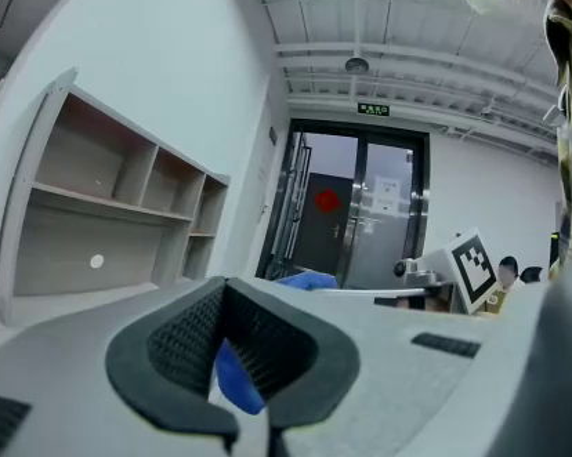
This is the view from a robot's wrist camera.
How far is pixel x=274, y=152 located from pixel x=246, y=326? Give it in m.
Estimated: 2.501 m.
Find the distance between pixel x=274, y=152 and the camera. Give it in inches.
94.8 in.
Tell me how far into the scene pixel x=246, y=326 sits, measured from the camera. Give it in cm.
Looks like 9.9 cm.
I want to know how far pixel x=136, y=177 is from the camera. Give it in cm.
50.6 cm.
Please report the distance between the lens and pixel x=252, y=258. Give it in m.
It's roughly 2.536 m from the lens.
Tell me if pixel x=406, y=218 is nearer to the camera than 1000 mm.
No.
